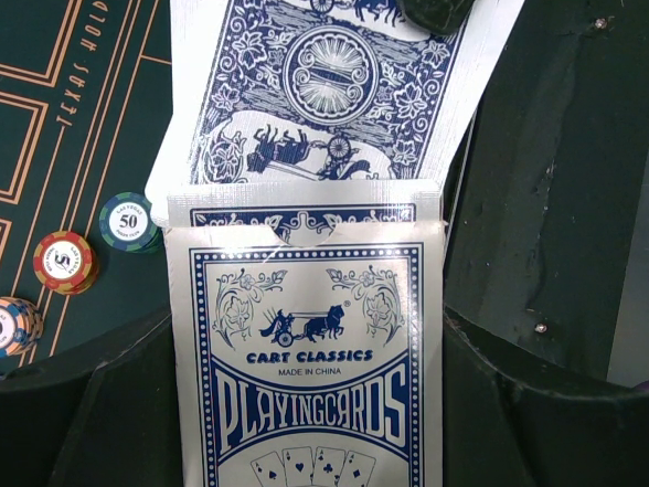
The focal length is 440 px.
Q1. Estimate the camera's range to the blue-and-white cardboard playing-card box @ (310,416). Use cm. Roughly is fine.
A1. 10 cm

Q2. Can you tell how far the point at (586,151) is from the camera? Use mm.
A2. 329 mm

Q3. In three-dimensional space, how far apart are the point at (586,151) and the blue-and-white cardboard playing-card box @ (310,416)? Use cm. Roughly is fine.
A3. 33 cm

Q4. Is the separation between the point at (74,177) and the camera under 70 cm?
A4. yes

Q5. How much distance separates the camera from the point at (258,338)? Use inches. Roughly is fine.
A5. 4 in

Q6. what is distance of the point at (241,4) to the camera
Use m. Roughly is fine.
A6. 0.10 m

